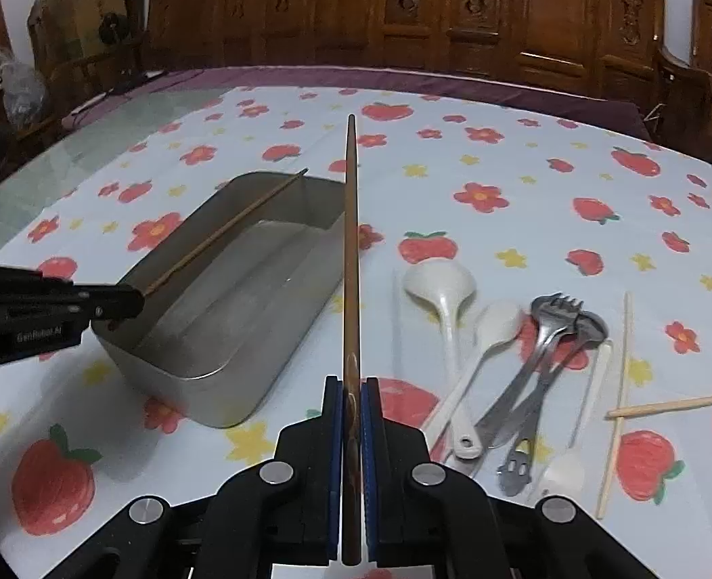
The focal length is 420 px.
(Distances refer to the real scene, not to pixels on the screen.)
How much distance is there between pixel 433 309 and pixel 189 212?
0.286 meters

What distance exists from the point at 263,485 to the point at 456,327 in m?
0.223

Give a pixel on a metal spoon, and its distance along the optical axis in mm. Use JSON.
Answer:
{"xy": [589, 328], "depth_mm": 260}

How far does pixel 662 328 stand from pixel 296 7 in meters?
1.517

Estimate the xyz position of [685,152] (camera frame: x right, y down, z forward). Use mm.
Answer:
(667, -275, 612)

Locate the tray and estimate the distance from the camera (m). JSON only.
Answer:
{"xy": [233, 318], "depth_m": 0.302}

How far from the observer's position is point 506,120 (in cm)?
56.2

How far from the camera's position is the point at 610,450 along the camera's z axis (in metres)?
0.203

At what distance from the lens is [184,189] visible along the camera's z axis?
46.4 cm

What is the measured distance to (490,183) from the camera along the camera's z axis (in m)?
0.427

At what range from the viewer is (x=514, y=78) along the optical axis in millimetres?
1080

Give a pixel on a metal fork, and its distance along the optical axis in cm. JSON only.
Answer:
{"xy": [550, 315], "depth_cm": 26.6}

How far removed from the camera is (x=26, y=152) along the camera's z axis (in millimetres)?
1287

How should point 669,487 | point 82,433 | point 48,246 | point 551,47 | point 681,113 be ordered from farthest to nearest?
1. point 551,47
2. point 681,113
3. point 48,246
4. point 82,433
5. point 669,487

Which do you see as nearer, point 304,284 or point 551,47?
point 304,284

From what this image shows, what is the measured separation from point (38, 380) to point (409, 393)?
293 mm

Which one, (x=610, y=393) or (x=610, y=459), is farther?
(x=610, y=393)

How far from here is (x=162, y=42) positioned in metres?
1.552

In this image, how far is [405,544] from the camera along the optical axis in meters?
0.066

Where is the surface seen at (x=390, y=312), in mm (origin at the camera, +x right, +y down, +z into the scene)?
(25, 17, 299)
